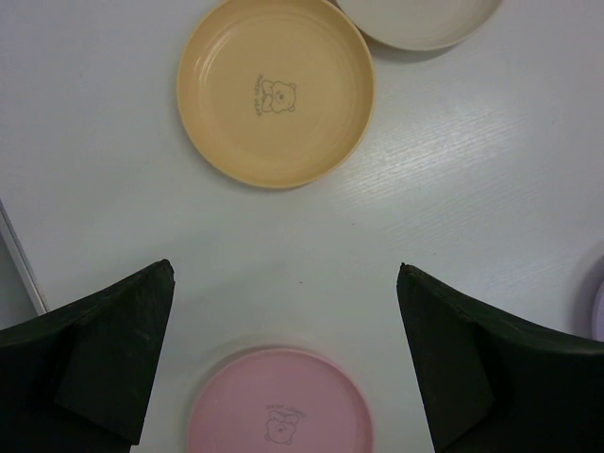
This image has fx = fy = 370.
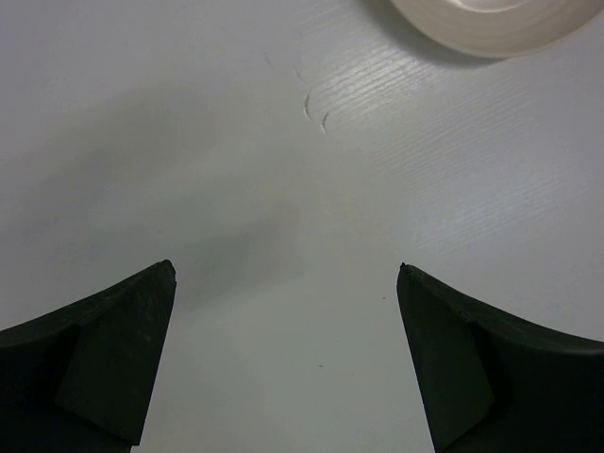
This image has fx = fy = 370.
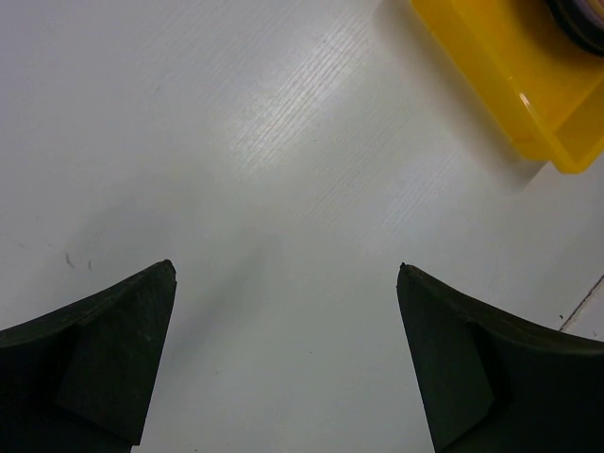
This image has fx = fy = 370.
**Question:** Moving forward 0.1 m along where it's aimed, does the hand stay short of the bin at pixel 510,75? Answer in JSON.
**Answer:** {"result": true}

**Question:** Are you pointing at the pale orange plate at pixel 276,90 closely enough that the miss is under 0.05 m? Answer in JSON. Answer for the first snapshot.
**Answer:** {"result": false}

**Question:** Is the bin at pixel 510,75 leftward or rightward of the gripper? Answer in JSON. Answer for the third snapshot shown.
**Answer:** {"result": "right"}

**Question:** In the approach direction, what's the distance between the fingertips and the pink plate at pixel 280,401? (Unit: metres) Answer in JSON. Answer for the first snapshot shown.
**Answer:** {"result_m": 0.032}

